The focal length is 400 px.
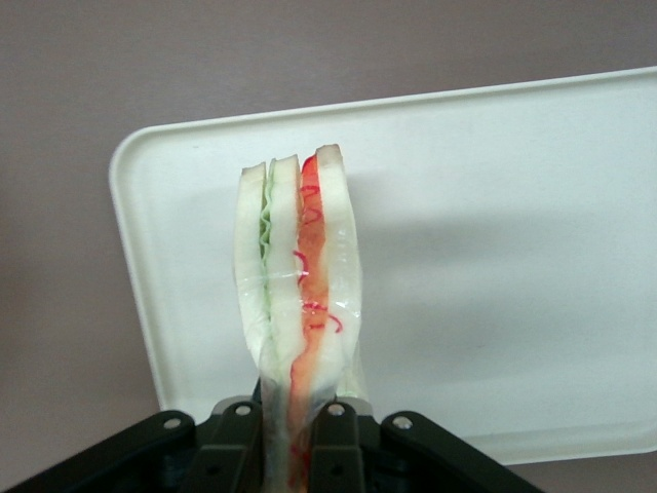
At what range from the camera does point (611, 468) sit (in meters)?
0.306

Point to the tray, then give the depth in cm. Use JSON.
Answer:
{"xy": [493, 258], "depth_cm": 27.3}

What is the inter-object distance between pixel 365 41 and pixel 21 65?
0.219m

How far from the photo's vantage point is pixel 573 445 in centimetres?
30.2

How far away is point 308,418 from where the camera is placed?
0.121 metres

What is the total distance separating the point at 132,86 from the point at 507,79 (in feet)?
0.784

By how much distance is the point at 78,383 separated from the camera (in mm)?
297

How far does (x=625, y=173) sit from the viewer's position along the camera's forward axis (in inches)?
10.28

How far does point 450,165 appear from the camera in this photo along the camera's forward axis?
0.857 ft

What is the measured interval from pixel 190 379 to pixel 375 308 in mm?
146

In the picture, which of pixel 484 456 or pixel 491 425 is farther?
pixel 491 425

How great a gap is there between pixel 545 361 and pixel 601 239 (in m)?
0.094

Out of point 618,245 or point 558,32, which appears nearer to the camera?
point 558,32

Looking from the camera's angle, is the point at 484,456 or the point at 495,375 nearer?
the point at 484,456

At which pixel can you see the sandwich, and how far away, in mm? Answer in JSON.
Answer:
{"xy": [298, 277], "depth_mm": 140}

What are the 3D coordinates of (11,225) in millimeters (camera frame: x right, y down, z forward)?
(-220, -18, 273)

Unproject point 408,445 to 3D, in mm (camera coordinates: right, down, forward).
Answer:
(19, 49, 100)

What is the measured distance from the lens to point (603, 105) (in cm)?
25.3

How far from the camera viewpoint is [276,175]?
0.525 ft
